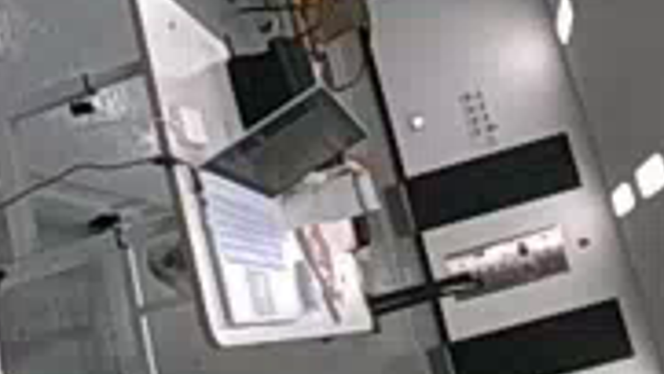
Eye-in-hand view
How far away from the viewer does the spot at <533, 53> sit? [feet]
It's about 28.6 feet away.
which is deeper the spot at <188, 38> or the spot at <298, 203>
Probably the spot at <298, 203>.
distance the spot at <493, 16> and the spot at <254, 115>
[feet]
25.0 feet
I want to know how far the spot at <493, 16> is from the camera. [feet]
About 28.5 feet.
